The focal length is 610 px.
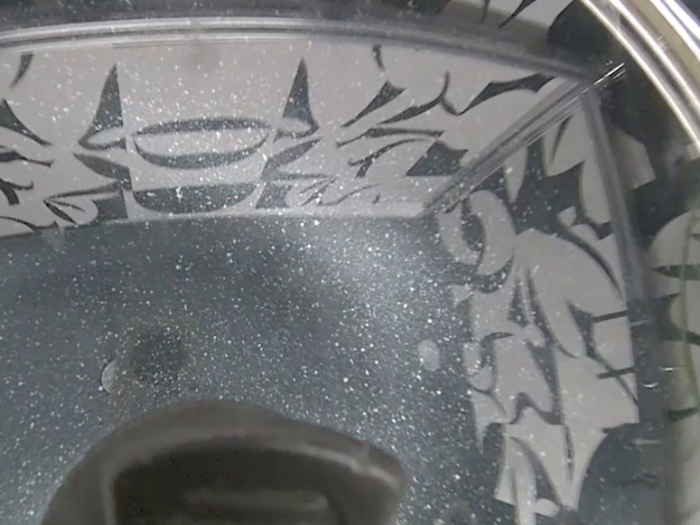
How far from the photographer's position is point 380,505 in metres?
0.075

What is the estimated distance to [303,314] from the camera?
21.7cm

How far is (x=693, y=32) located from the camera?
0.495 feet

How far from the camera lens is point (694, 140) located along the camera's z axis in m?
0.155
